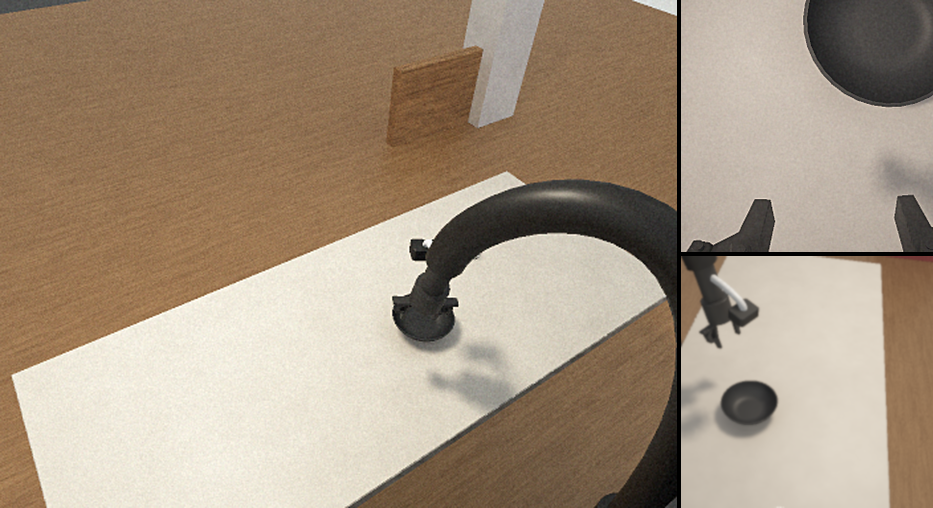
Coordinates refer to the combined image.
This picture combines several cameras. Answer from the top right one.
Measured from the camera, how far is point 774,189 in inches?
10.33

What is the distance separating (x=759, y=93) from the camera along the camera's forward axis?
244mm

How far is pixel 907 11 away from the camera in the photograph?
0.669 feet

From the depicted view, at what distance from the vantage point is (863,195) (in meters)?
0.250

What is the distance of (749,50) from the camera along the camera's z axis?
0.775 feet

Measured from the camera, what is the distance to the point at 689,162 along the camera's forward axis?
0.272 metres

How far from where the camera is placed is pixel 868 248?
26.3cm

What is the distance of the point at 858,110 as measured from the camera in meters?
0.233
